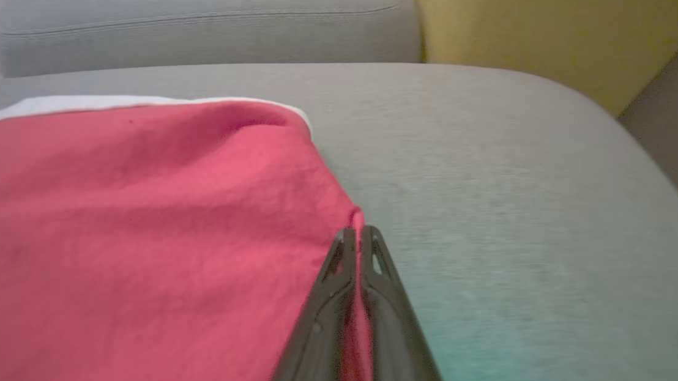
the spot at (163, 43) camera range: 35 centimeters
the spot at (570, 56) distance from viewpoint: 35 centimeters
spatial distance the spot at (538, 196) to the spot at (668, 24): 36 centimeters
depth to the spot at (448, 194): 16 centimeters
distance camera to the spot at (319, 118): 20 centimeters
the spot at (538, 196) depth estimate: 16 centimeters
